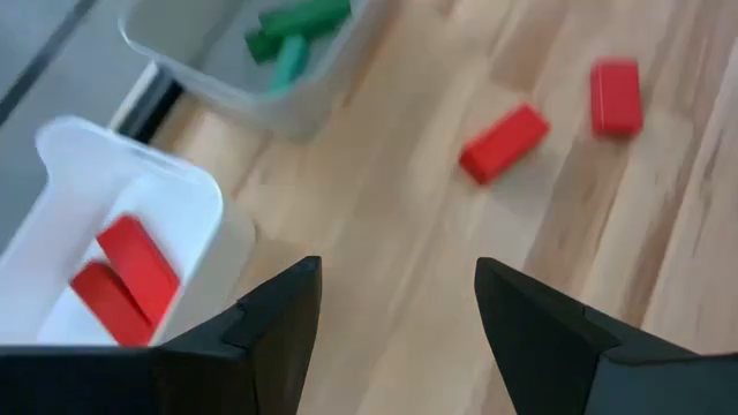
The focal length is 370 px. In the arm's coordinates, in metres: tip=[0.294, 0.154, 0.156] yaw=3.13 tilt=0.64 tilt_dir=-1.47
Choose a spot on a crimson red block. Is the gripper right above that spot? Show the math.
Crimson red block: at (492, 151)
Going straight down, the gripper lands at: (406, 302)
Error right in the image ~ 0.065 m
Error up in the image ~ 0.104 m
Image right, in the arm's axes = (cos(yaw), sin(yaw)) = (cos(3.13), sin(3.13)) = (-1.000, 0.012)
Image up, in the arm's axes = (-sin(yaw), cos(yaw)) = (-0.012, -1.000)
Move = error right * image right + error up * image up = 0.065 * (-1.000, 0.012) + 0.104 * (-0.012, -1.000) = (-0.066, -0.103) m
Target = tip + move = (0.294, 0.154) + (-0.066, -0.103) = (0.228, 0.051) m
Length of the move = sqrt((-0.066)**2 + (-0.103)**2) = 0.122 m
Lined up (within 0.02 m)? 0.122 >= 0.02, so no
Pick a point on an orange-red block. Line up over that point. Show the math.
Orange-red block: at (98, 287)
Going straight down, the gripper lands at: (406, 302)
Error right in the image ~ -0.227 m
Error up in the image ~ 0.011 m
Image right, in the arm's axes = (cos(yaw), sin(yaw)) = (cos(3.13), sin(3.13)) = (-1.000, 0.012)
Image up, in the arm's axes = (-sin(yaw), cos(yaw)) = (-0.012, -1.000)
Move = error right * image right + error up * image up = -0.227 * (-1.000, 0.012) + 0.011 * (-0.012, -1.000) = (0.227, -0.014) m
Target = tip + move = (0.294, 0.154) + (0.227, -0.014) = (0.521, 0.140) m
Length of the move = sqrt(0.227**2 + (-0.014)**2) = 0.227 m
Lined up before moving (within 0.02 m)? 0.227 >= 0.02, so no
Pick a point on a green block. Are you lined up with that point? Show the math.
Green block: at (311, 19)
Going straight down, the gripper lands at: (406, 302)
Error right in the image ~ -0.071 m
Error up in the image ~ 0.225 m
Image right, in the arm's axes = (cos(yaw), sin(yaw)) = (cos(3.13), sin(3.13)) = (-1.000, 0.012)
Image up, in the arm's axes = (-sin(yaw), cos(yaw)) = (-0.012, -1.000)
Move = error right * image right + error up * image up = -0.071 * (-1.000, 0.012) + 0.225 * (-0.012, -1.000) = (0.068, -0.226) m
Target = tip + move = (0.294, 0.154) + (0.068, -0.226) = (0.362, -0.072) m
Length of the move = sqrt(0.068**2 + (-0.226)**2) = 0.236 m
Lined up (within 0.02 m)? 0.236 >= 0.02, so no
